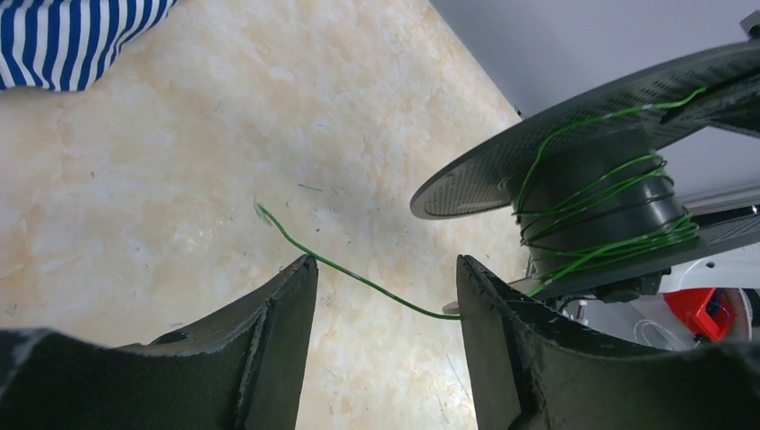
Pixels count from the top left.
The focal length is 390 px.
If a perception system reported the black spool located at (x=642, y=208)'s side relative to the gripper in the camera view with left and right swapped by a bug, which side would it report, left or right?
(A) left
(B) right
(A) left

If this photo were flipped vertically, which side would the black spool located at (x=642, y=208) be on, left or right?
(A) left
(B) right
(B) right

